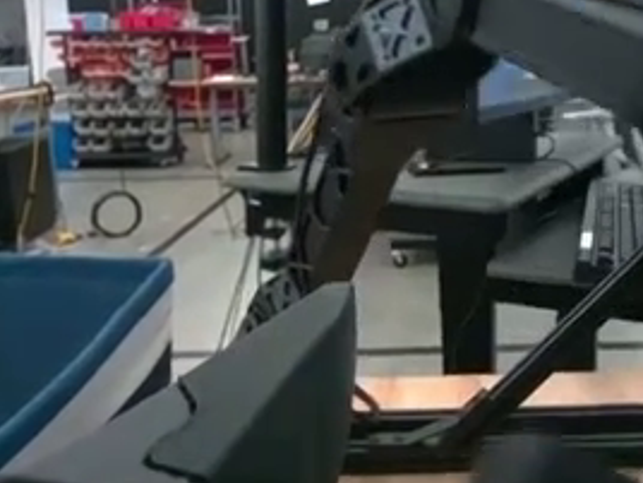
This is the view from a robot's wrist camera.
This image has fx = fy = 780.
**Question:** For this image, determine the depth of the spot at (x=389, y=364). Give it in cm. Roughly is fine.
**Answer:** The spot at (x=389, y=364) lies at roughly 266 cm from the camera.

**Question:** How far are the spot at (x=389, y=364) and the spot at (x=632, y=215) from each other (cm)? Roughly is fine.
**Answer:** The spot at (x=389, y=364) and the spot at (x=632, y=215) are 172 cm apart.

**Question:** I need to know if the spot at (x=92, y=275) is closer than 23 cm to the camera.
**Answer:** No.

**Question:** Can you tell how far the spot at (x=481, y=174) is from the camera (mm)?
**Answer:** The distance between the lens and the spot at (x=481, y=174) is 1104 mm.

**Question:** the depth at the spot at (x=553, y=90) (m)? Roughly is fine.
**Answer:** From where the picture was taken, the spot at (x=553, y=90) is about 1.12 m away.

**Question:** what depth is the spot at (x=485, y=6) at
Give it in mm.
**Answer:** From the lens, the spot at (x=485, y=6) is about 350 mm away.

